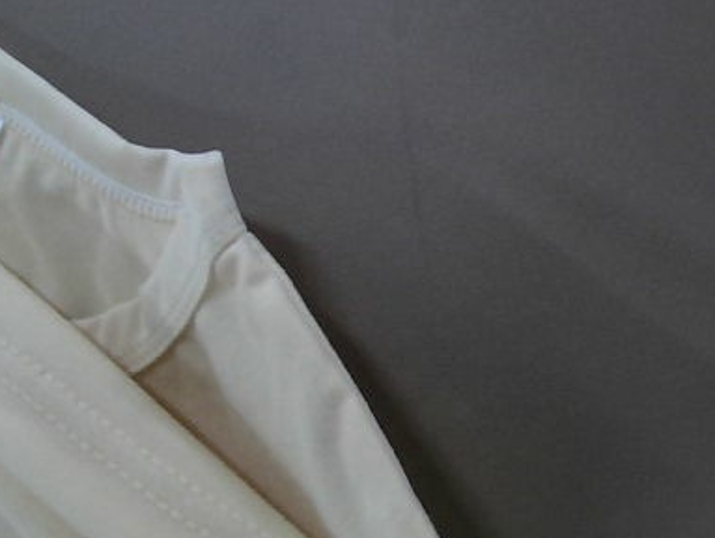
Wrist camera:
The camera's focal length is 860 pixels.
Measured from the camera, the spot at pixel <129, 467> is 20.0 cm away.
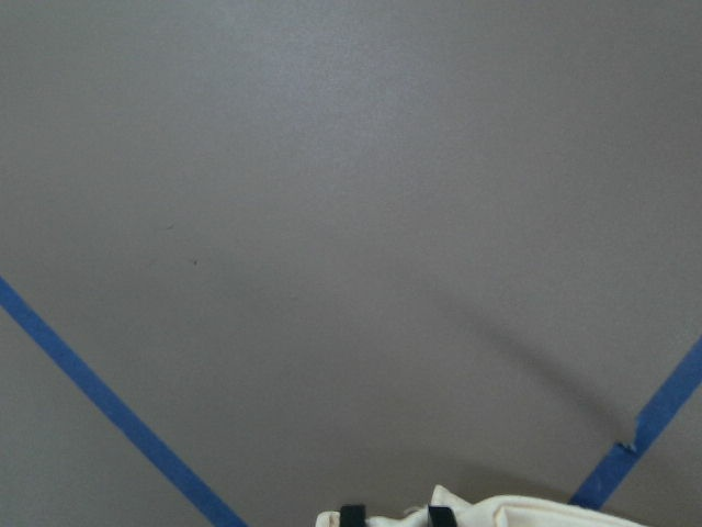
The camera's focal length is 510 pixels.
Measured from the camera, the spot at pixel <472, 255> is 21.3 cm away.
